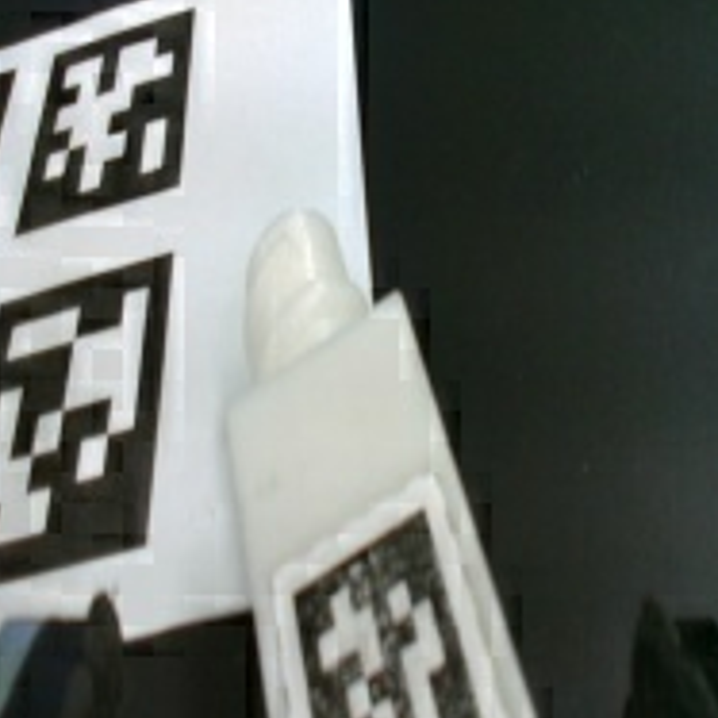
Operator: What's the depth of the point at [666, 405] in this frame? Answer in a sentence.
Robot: The estimated depth of the point at [666, 405] from the camera is 11.8cm.
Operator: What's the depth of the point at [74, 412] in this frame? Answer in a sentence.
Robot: The estimated depth of the point at [74, 412] from the camera is 13.9cm.
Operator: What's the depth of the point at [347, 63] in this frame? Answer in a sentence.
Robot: The estimated depth of the point at [347, 63] from the camera is 17.1cm.
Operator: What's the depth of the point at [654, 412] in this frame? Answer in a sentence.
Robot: The estimated depth of the point at [654, 412] from the camera is 11.8cm.
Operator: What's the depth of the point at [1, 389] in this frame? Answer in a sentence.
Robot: The estimated depth of the point at [1, 389] from the camera is 14.5cm.
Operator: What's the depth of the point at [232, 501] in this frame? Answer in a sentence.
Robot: The estimated depth of the point at [232, 501] from the camera is 12.4cm.
